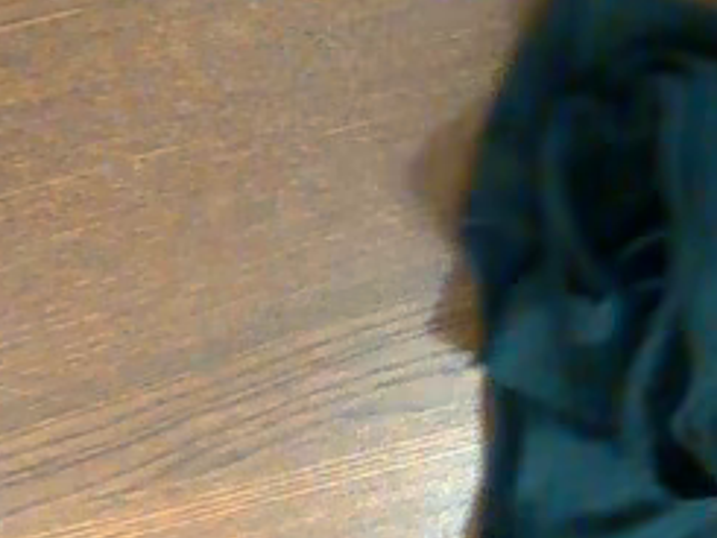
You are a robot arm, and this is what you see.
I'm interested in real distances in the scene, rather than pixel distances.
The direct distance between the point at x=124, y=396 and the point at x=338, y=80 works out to 134mm.
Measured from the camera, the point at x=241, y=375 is 343mm away.
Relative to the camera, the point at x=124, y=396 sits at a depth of 333mm.
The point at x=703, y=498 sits 380mm from the camera.
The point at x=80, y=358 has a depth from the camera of 326mm.
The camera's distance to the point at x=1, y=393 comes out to 320mm.
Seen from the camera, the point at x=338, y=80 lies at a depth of 336mm.
